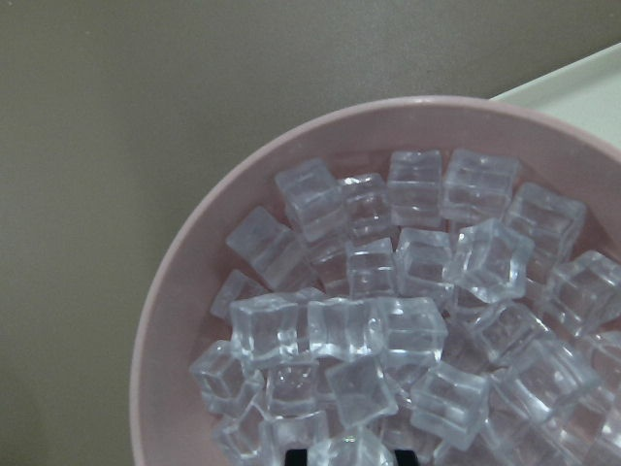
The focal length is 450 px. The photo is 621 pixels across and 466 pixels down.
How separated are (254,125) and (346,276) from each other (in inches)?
5.01

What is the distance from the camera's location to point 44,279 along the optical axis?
29.7cm

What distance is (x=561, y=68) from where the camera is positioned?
0.770 ft

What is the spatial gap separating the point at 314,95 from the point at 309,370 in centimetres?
16.2

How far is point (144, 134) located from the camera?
293 mm

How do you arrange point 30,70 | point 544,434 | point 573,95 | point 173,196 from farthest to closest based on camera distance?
point 30,70
point 173,196
point 573,95
point 544,434

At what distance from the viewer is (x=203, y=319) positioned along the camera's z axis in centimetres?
19.3

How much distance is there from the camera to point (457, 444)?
17.2 cm

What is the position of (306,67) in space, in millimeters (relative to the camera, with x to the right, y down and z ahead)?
(-3, -100, 273)

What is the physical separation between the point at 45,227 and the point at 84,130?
7.1cm

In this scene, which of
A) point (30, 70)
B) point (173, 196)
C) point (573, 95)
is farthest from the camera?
point (30, 70)

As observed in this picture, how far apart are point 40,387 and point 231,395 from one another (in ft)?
0.577

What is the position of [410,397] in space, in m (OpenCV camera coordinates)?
(0.039, 0.066, 0.178)

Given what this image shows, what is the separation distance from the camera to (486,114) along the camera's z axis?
14.9cm

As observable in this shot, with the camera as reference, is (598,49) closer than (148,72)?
Yes

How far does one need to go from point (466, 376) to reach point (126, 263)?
0.211 meters

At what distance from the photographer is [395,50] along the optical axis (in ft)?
0.856

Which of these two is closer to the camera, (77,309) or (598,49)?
(598,49)

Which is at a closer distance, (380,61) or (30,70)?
(380,61)

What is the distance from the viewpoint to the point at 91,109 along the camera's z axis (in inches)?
12.00

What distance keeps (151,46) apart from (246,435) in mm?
250

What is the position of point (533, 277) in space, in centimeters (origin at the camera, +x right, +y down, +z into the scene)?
(8.7, 1.8, 17.5)

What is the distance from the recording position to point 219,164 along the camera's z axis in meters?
0.278
